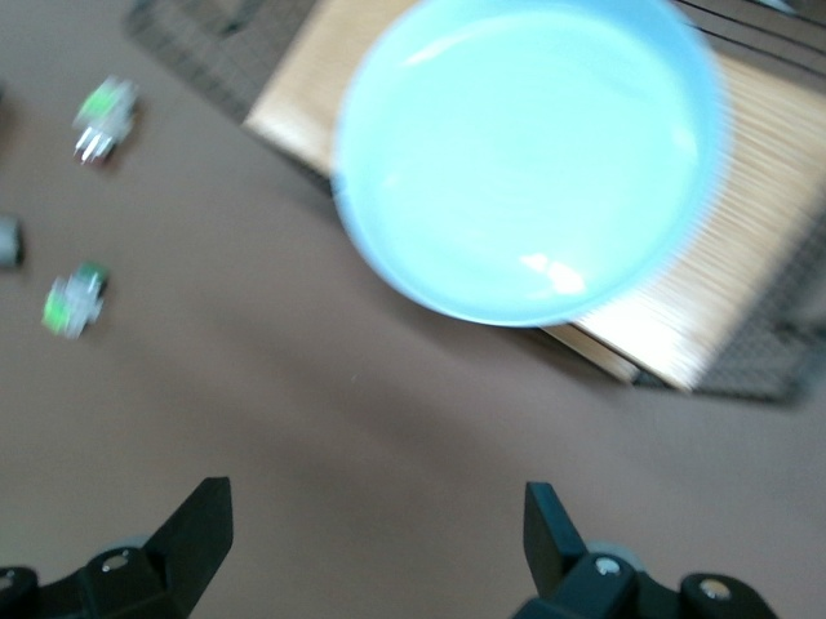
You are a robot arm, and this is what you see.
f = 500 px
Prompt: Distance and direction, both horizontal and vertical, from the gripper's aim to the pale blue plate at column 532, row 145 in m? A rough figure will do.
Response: right: 0.07; up: 0.13

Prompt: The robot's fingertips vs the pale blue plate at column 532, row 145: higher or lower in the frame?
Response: lower

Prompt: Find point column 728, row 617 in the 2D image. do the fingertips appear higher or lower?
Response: higher

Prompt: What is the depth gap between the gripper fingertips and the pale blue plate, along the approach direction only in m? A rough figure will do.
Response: 0.11

